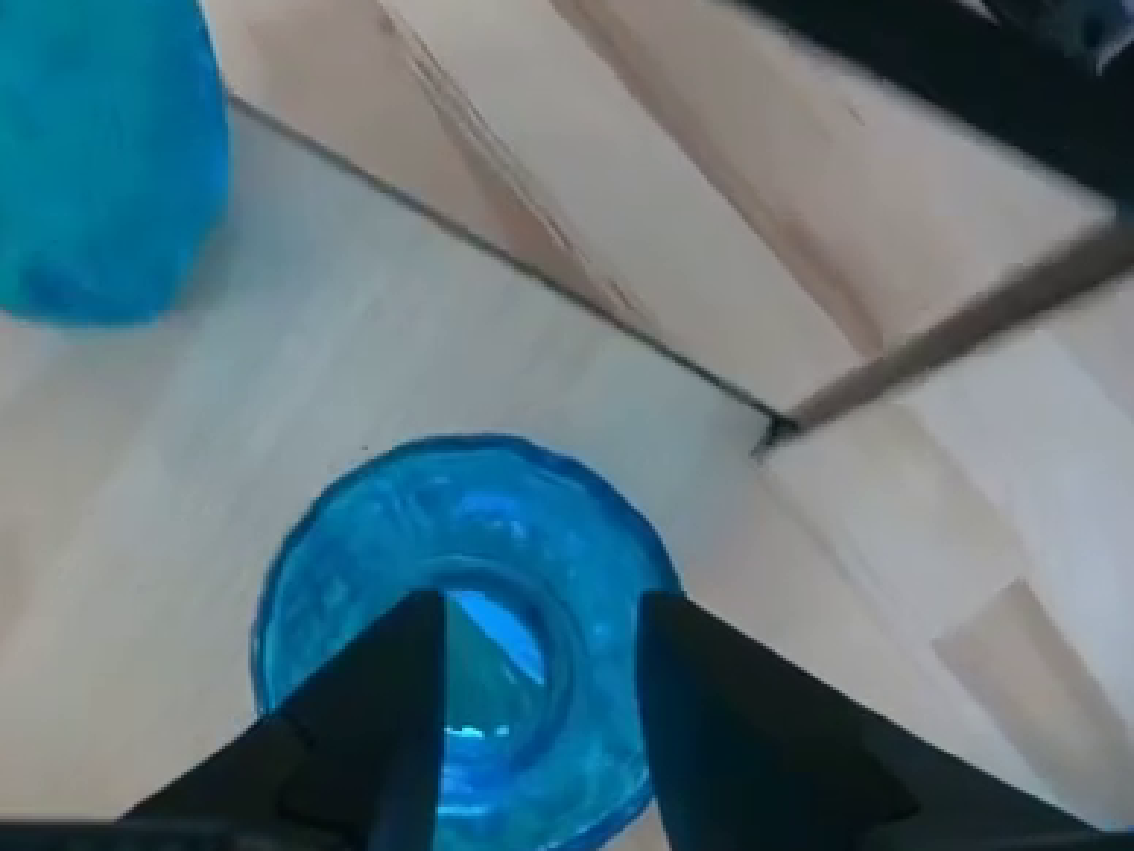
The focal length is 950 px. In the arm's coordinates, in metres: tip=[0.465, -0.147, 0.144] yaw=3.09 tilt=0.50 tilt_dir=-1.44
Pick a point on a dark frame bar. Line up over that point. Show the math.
Dark frame bar: pixel (930, 83)
Where the gripper would land: (556, 632)
Gap right in the image ≈ 0.034 m
Gap up in the image ≈ 0.050 m
Image right, in the arm's axes = (cos(yaw), sin(yaw)) = (cos(3.09), sin(3.09)) = (-0.999, 0.052)
Image up, in the arm's axes = (-sin(yaw), cos(yaw)) = (-0.052, -0.999)
Move = gap right × image right + gap up × image up = 0.034 × (-0.999, 0.052) + 0.050 × (-0.052, -0.999) = (-0.037, -0.048) m
New position = tip + move = (0.465, -0.147) + (-0.037, -0.048) = (0.428, -0.195) m
Length of the move = √((-0.037)² + (-0.048)²) = 0.061 m
Lined up before the move (within 0.02 m)? 0.061 ≥ 0.02, so no
